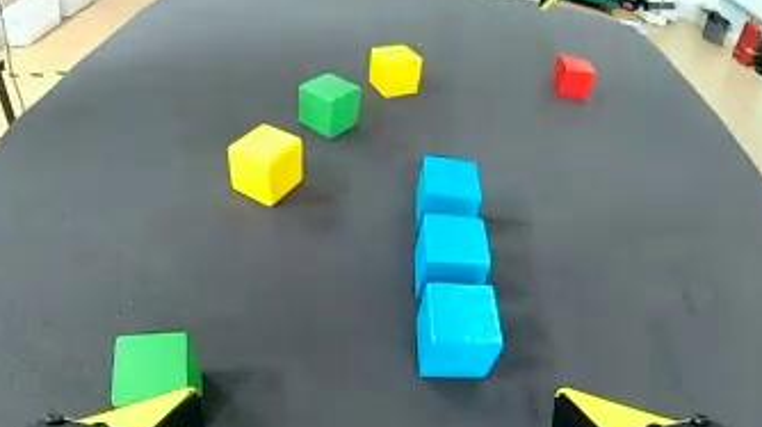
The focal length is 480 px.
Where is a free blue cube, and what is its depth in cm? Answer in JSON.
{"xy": [459, 329], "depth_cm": 18.6}
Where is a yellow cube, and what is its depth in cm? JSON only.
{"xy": [268, 158], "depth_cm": 24.7}
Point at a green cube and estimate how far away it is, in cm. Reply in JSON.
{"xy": [327, 97], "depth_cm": 30.1}
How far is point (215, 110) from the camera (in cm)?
33.0
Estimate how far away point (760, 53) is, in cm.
322.9
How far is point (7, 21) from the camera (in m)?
1.972
